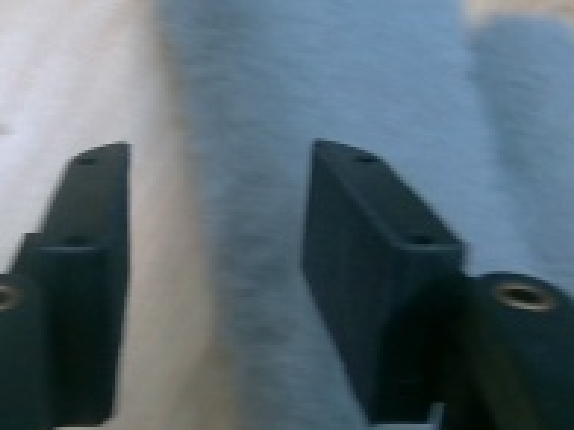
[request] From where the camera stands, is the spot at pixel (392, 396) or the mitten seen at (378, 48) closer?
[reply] spot at pixel (392, 396)
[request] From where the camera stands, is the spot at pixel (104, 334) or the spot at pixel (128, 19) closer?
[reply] spot at pixel (104, 334)
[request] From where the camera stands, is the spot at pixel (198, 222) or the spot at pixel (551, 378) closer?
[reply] spot at pixel (551, 378)
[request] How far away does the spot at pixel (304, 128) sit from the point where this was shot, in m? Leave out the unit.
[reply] 0.152
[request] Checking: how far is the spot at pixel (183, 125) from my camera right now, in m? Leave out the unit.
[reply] 0.170
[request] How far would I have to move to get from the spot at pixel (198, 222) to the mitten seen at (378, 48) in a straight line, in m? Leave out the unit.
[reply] 0.065
